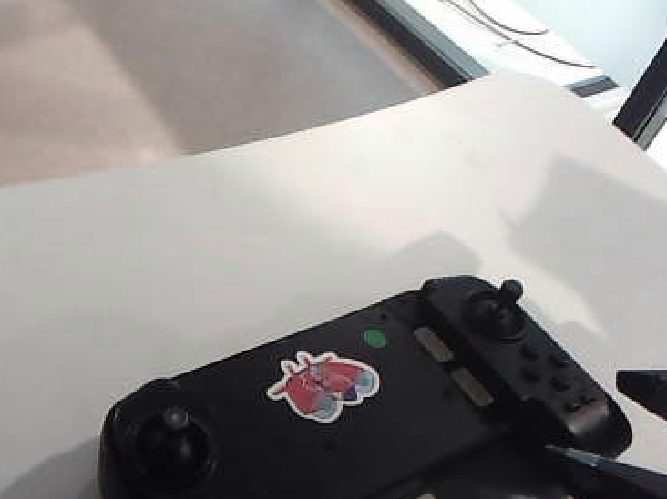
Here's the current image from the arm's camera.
* **width of the cartoon sticker in scene:** 3.5 cm.
* **the cartoon sticker depth (from camera):** 35.3 cm.
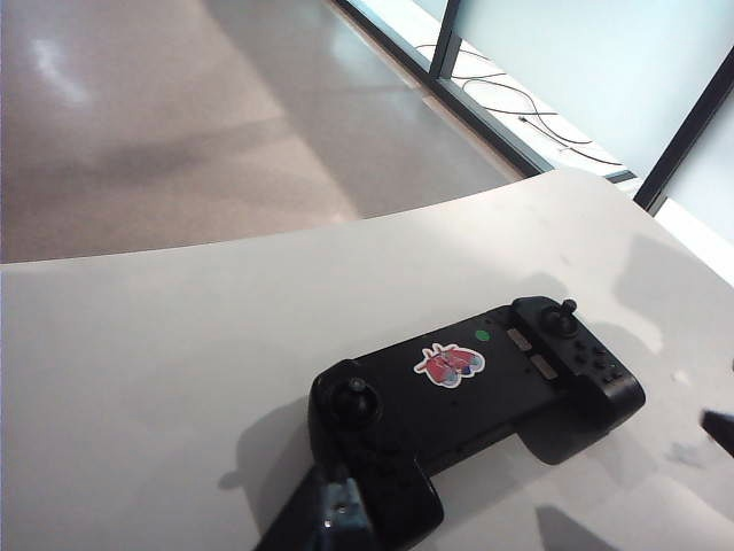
* **width of the red sticker in scene:** 3.7 cm.
* **the red sticker depth (from camera):** 35.1 cm.
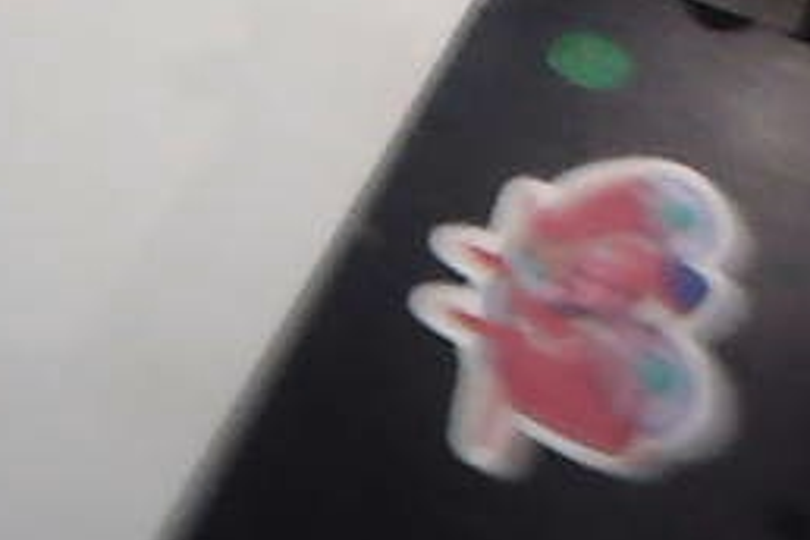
* **the remote control depth (from camera):** 14.9 cm.
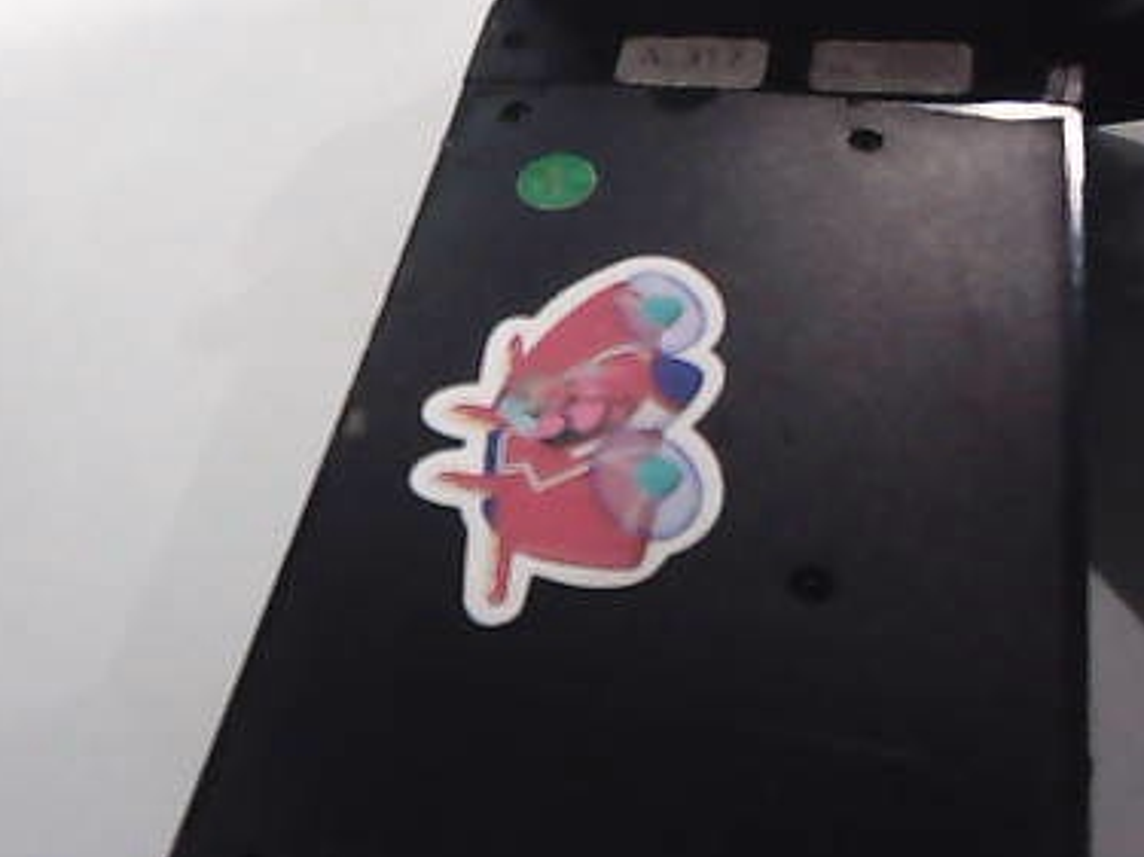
* **the red sticker depth (from camera):** 15.2 cm.
